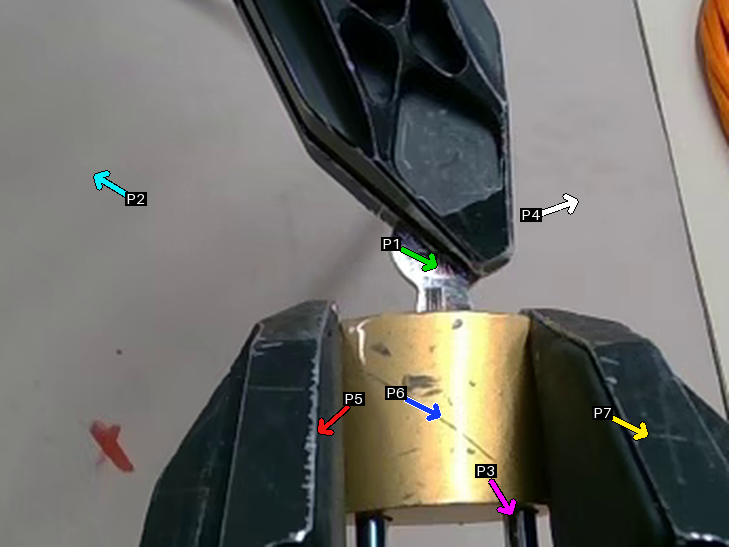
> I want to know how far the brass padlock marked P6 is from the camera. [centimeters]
9.7
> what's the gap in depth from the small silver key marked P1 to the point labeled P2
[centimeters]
13.6
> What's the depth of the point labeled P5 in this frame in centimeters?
7.4
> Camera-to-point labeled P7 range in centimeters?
7.1
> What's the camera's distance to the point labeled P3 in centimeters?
9.8
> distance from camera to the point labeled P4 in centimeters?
32.7
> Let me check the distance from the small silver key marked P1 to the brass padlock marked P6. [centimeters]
2.3
